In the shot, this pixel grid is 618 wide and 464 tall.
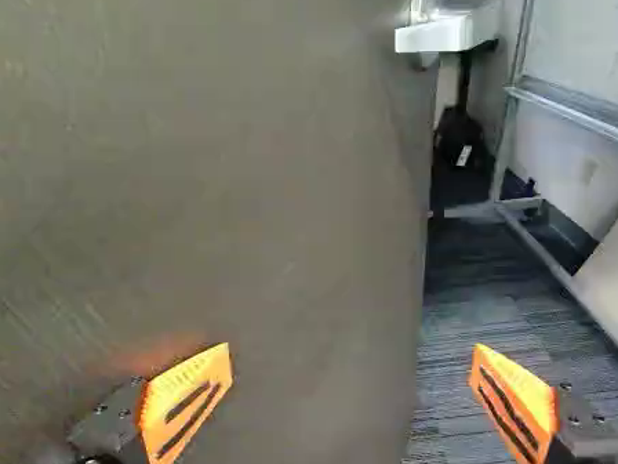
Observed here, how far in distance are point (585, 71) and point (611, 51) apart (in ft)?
0.360

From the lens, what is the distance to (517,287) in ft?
4.191

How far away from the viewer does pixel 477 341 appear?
1.096 m

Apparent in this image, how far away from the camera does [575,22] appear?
1054 mm

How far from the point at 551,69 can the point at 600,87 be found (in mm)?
274

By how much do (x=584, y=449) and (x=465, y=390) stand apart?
3.445 feet

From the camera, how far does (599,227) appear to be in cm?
130.4

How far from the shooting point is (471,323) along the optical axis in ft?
3.824

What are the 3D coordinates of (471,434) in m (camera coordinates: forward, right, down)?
(0.835, 0.468, 0.582)

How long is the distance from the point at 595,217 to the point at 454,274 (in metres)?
0.648

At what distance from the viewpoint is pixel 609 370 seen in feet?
2.969

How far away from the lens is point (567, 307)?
114.5cm

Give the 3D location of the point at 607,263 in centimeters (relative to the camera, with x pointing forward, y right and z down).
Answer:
(107.3, 107.9, 10.5)

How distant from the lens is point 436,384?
986 millimetres

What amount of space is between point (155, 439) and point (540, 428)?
0.475ft

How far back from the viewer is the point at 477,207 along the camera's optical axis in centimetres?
171.8

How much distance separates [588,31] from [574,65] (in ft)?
0.324

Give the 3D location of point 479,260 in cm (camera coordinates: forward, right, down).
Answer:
(146.8, 80.0, 13.0)
